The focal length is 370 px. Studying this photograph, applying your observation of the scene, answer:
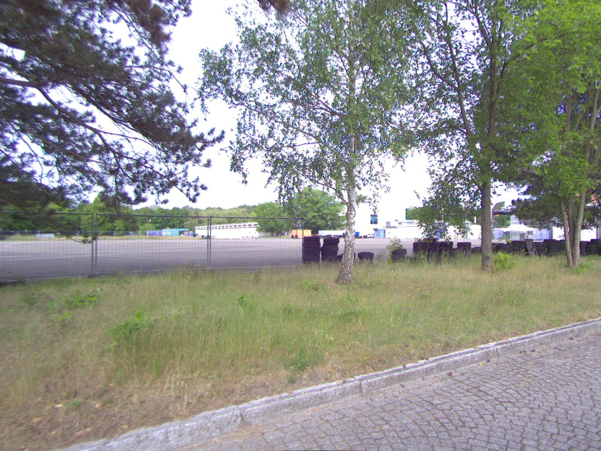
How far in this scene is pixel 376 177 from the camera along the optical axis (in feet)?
38.2

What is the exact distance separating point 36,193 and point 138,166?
3.54 m

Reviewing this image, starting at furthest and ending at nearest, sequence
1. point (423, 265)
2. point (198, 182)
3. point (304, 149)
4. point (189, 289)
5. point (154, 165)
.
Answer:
1. point (423, 265)
2. point (198, 182)
3. point (154, 165)
4. point (304, 149)
5. point (189, 289)

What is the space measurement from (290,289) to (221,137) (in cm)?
527

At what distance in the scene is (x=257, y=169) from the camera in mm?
10326

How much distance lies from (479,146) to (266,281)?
7691 millimetres

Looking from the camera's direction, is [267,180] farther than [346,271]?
Yes

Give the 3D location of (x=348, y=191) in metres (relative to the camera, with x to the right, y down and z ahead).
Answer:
(1.24, -0.81, 9.30)

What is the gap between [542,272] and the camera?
1014cm

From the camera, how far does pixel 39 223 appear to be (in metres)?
9.60

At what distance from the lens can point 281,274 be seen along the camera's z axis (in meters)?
10.1

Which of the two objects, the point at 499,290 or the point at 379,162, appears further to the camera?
the point at 379,162

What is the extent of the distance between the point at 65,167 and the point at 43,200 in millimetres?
1547

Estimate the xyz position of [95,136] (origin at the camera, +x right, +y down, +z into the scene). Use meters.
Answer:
(-4.79, -1.99, 9.01)

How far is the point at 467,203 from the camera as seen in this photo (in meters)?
12.6

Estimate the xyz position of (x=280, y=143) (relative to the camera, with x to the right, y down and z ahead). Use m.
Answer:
(-0.52, -2.10, 9.88)

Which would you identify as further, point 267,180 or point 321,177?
point 267,180

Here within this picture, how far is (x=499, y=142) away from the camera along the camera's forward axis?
1002cm

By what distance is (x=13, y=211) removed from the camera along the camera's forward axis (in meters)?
9.74

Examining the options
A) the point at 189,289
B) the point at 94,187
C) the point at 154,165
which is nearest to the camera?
the point at 189,289

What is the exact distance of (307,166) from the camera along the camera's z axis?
900 centimetres

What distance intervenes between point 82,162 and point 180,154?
7.63 ft

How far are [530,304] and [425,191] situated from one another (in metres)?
8.75
